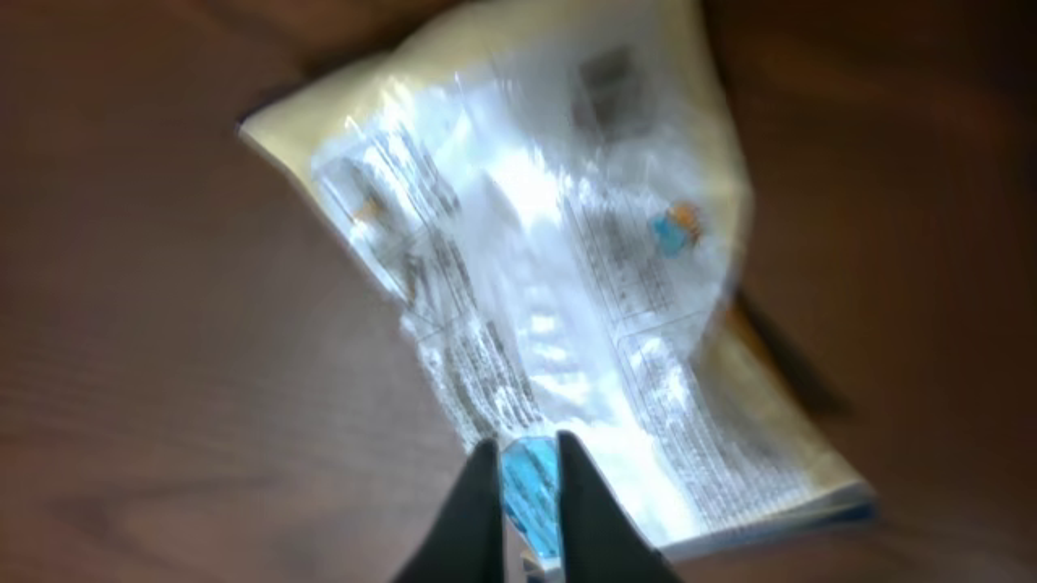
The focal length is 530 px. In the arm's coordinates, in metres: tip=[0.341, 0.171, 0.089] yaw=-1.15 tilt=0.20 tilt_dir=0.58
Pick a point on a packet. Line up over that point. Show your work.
Packet: pixel (551, 276)
Spot straight below the gripper: (523, 332)
Offset right in the image ≈ 0.009 m
Offset up in the image ≈ 0.020 m
Image right, in the arm's axes = (cos(yaw), sin(yaw)) = (cos(-1.15), sin(-1.15)) = (0.408, -0.913)
Image up, in the arm's axes = (-sin(yaw), cos(yaw)) = (0.913, 0.408)
Move = offset right × image right + offset up × image up = 0.009 × (0.408, -0.913) + 0.020 × (0.913, 0.408) = (0.022, 0.000) m
New position = tip + move = (0.341, 0.171) + (0.022, 0.000) = (0.363, 0.171) m
Length of the move = √(0.022² + 0.000²) = 0.022 m
Already lined up (within 0.02 m)? 0.022 ≥ 0.02, so no
